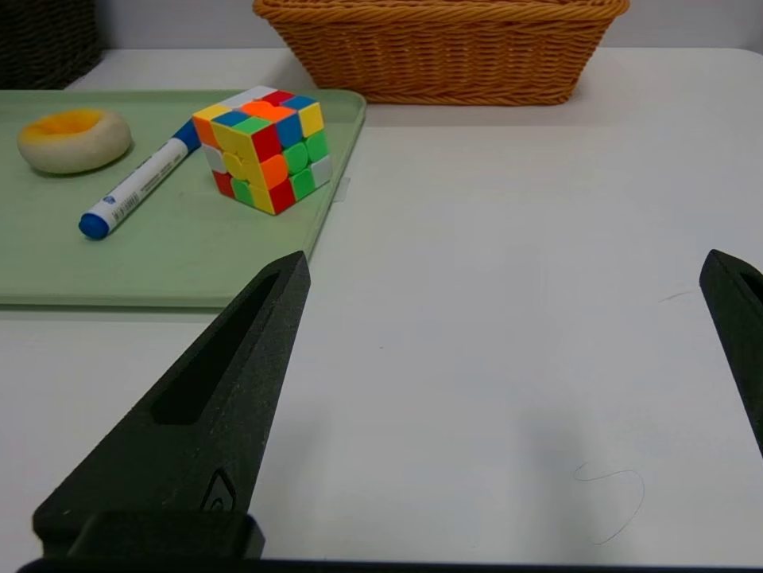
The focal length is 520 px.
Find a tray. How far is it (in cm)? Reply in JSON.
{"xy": [177, 259], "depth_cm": 29.3}
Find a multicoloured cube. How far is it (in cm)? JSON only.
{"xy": [261, 128], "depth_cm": 29.1}
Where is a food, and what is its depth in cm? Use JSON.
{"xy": [75, 140], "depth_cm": 35.2}
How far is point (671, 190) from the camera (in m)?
0.347
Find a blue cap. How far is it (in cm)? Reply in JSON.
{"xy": [92, 225], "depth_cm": 29.9}
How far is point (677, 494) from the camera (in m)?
0.191
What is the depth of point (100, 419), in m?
0.217
